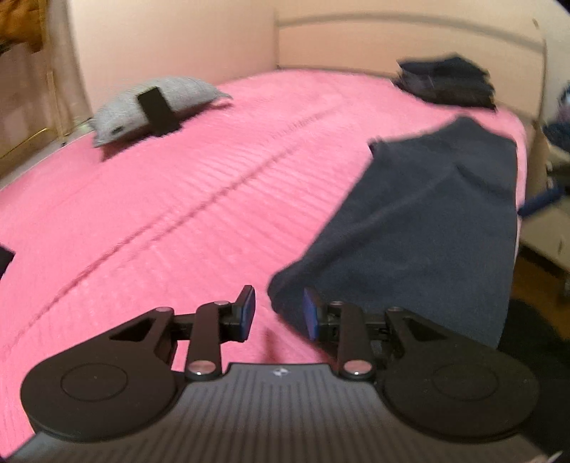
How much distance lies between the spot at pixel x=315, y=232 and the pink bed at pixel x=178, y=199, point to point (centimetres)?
About 20.7 centimetres
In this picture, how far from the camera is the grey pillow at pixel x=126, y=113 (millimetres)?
About 572 millimetres
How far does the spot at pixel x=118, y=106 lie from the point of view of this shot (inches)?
About 22.8 inches
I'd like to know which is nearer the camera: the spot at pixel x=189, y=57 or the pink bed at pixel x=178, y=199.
The pink bed at pixel x=178, y=199
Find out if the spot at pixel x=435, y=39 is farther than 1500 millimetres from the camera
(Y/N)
N
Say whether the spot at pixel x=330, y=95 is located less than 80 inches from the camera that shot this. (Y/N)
Y
